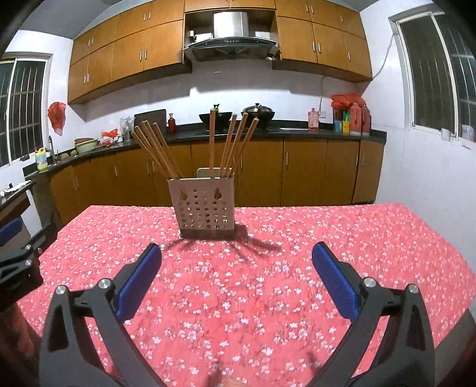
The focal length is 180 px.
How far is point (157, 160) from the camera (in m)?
0.317
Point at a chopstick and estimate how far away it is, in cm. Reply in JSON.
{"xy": [255, 120], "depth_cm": 27.5}
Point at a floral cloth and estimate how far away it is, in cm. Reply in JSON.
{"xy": [245, 308], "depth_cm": 23.1}
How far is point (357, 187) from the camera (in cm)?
159.2
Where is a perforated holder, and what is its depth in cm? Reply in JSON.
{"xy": [204, 202], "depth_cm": 36.1}
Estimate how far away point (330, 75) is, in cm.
161.4
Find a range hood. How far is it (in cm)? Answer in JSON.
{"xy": [230, 42], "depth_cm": 118.9}
